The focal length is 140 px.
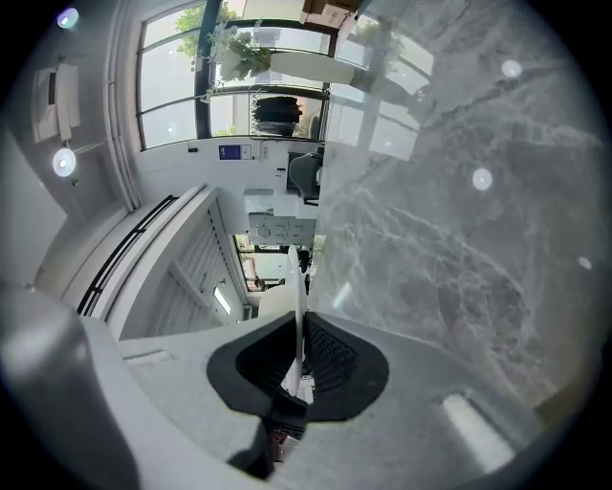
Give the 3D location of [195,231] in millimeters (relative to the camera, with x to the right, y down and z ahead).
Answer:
(-2245, -232, 2616)

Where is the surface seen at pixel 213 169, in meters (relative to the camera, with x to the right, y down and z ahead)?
(-1.904, -1.543, 2.613)

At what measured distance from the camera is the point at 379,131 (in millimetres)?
206

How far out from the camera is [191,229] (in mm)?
2037

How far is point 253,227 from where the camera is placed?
3.235 meters

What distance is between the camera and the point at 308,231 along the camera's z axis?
3.493 metres

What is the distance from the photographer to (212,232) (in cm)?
344.1

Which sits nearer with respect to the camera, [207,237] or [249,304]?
[207,237]

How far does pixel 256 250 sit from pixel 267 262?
0.628 meters

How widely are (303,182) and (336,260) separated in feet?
4.337

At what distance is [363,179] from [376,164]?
0.046 meters

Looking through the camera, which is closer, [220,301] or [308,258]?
[220,301]

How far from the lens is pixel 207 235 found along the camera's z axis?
122.86 inches

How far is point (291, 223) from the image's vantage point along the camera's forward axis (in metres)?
3.301

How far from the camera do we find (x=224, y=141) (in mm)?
2290

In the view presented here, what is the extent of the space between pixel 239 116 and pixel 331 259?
3.381 m

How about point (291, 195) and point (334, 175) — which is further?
point (291, 195)

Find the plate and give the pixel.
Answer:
[297,288]
